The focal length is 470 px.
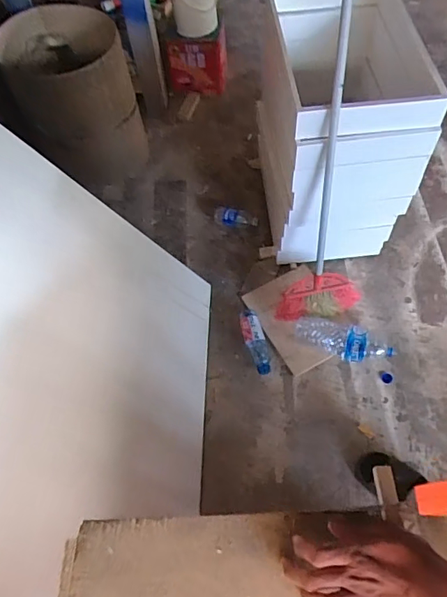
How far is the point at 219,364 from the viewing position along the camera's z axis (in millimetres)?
1447

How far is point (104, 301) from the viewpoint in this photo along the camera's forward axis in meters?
1.189

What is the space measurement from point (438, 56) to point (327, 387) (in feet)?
5.605

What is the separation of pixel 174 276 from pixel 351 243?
592mm

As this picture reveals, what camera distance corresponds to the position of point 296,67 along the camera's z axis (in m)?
1.549

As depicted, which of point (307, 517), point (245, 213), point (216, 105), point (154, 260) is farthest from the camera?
point (216, 105)

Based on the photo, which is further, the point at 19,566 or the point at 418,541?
the point at 19,566

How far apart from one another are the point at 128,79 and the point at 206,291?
0.788 m

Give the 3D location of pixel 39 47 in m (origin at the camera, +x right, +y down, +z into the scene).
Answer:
(-0.626, -0.852, 1.615)

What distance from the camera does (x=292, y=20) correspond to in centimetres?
138.1

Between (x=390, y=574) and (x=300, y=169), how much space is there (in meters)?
0.952

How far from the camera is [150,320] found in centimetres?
131.0

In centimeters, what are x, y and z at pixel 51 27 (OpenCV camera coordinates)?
(-57.6, -90.9, 159.3)

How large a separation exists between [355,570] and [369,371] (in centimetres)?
99.7

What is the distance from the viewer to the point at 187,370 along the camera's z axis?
1386 millimetres

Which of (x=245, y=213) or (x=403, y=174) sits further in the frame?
(x=245, y=213)

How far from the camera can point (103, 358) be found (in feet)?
3.784

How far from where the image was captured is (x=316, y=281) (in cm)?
142.2

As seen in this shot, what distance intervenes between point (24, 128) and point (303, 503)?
1474mm

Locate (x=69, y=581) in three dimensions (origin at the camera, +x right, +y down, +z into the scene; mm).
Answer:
(-172, 316, 524)

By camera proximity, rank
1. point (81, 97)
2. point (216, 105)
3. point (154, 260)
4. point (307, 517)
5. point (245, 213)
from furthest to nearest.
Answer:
1. point (216, 105)
2. point (245, 213)
3. point (81, 97)
4. point (154, 260)
5. point (307, 517)

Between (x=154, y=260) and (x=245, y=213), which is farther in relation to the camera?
(x=245, y=213)

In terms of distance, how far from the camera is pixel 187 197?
1.763 m
